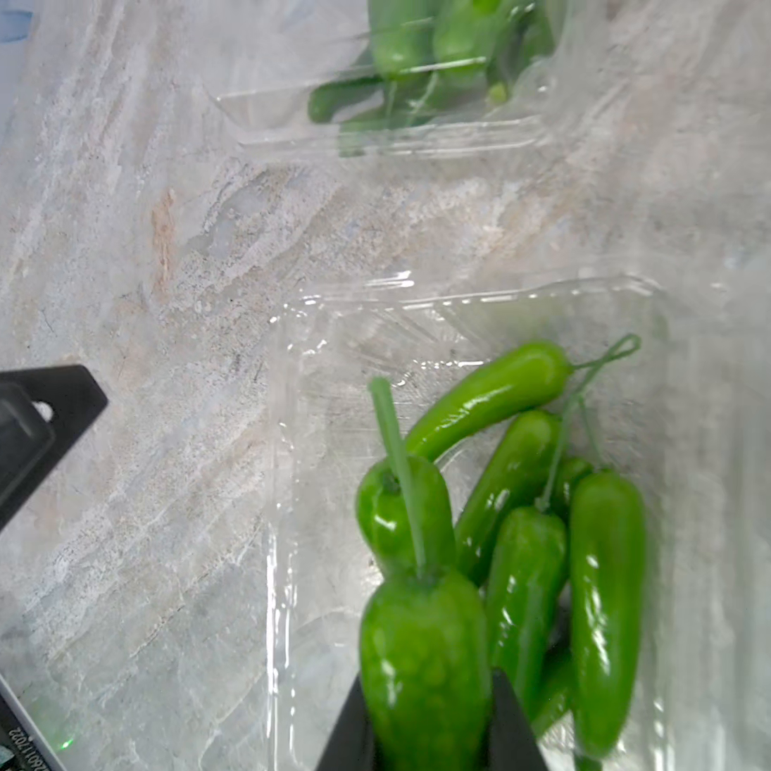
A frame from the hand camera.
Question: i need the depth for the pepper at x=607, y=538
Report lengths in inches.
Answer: 5.6 in

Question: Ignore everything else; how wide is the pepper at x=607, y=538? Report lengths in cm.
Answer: 2.0 cm

